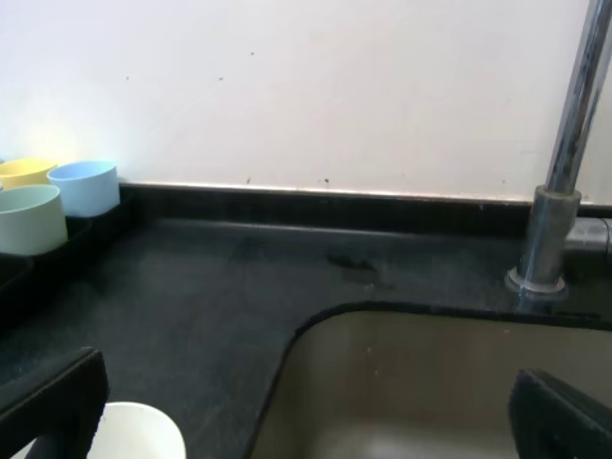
Do I correct left or right to get aligned with the pale green cup @ column 19, row 214? Reply in plain English. I'd say left.
Along the direction of approach, how far does the pale green cup @ column 19, row 214 lie ahead of the tips, in cm? Reply in plain English. Still 28.3 cm.
